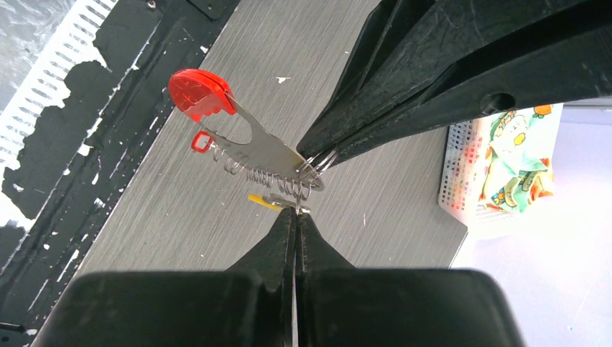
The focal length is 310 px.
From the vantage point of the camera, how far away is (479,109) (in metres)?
0.103

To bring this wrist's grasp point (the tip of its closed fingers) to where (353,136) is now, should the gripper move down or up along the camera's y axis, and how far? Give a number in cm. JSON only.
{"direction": "up", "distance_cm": 3.5}

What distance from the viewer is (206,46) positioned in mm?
380

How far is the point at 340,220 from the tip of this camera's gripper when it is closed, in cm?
41.1

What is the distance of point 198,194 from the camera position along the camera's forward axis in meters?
0.414

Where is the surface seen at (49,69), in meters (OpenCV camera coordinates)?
(-0.254, -0.108, 0.310)

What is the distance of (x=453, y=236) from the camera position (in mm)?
740

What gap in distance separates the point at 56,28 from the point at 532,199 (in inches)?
33.79

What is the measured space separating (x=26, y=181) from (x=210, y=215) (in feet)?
0.652

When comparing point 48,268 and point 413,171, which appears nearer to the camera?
point 48,268

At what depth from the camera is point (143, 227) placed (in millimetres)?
387

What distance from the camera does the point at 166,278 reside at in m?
0.034

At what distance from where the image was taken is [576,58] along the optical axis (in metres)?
0.078

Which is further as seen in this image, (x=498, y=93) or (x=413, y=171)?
(x=413, y=171)

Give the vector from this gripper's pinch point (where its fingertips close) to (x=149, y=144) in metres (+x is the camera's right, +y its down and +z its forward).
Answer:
(-0.180, -0.058, 0.222)

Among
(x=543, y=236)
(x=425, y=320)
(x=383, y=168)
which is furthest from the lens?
(x=543, y=236)

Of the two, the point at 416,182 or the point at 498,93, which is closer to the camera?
the point at 498,93

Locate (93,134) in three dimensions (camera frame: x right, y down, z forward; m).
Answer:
(-0.229, -0.047, 0.339)

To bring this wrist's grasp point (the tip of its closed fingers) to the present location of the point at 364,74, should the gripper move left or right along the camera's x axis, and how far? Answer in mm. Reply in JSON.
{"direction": "right", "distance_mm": 29}

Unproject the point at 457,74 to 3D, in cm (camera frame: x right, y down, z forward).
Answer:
(5.0, -3.3, 10.0)

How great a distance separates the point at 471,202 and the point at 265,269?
60.5cm

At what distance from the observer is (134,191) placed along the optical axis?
37.4 centimetres

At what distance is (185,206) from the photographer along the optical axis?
40.8 cm

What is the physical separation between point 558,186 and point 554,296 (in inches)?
9.61

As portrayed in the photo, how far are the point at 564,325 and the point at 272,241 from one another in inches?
29.44

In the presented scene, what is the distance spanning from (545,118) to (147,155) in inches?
29.49

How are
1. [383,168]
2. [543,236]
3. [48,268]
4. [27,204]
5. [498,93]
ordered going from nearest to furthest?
[498,93] → [27,204] → [48,268] → [383,168] → [543,236]
